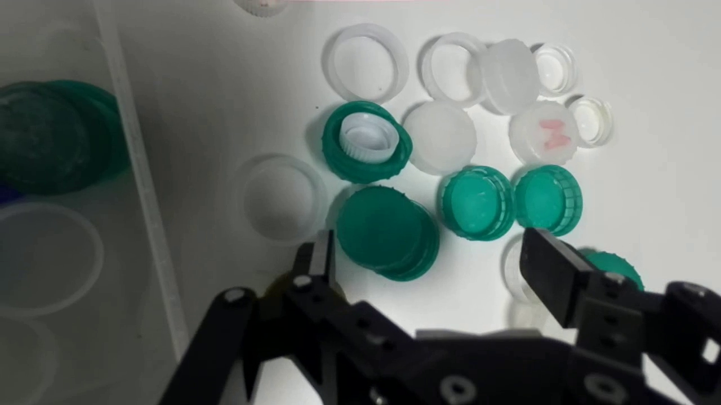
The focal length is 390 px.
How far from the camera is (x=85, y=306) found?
155 millimetres

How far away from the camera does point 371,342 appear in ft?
0.28

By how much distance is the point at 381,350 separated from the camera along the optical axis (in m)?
0.08

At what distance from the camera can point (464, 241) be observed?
0.21 meters

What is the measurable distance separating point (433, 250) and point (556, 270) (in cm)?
6.1

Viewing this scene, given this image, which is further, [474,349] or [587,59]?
[587,59]

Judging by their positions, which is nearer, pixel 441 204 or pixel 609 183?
pixel 441 204

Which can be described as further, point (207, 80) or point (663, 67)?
point (663, 67)

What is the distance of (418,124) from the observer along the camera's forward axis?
7.86 inches

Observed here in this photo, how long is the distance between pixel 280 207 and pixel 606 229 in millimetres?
195

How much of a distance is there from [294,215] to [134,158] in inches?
2.78

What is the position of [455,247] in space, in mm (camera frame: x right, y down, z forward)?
(53, 24, 204)

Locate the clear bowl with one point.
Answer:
[143, 174]

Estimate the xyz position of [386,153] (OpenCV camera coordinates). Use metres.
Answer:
(0.015, -0.022, 0.176)

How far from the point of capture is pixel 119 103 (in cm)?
15.8

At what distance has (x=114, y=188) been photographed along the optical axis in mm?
162

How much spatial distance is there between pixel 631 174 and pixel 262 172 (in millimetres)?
226

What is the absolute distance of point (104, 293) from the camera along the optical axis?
15.8cm
